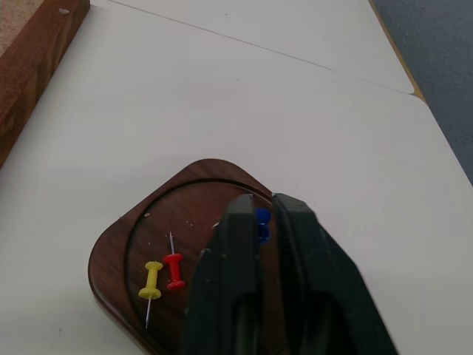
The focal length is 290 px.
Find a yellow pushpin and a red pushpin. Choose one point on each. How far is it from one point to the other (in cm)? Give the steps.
Yellow pushpin: at (151, 277), depth ≈ 11.4 cm
Red pushpin: at (174, 268), depth ≈ 12.0 cm
Offset in the image plane ≈ 0.8 cm
Depth offset = 12.0 - 11.4 = 0.6 cm
Straight-line distance = √(offset in the image plane² + depth offset²) = √(0.8² + 0.6²) = 1.0 cm
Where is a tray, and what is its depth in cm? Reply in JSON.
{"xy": [118, 259], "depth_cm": 11.5}
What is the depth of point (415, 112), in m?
0.290
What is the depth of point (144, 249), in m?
0.121
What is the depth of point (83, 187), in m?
0.140
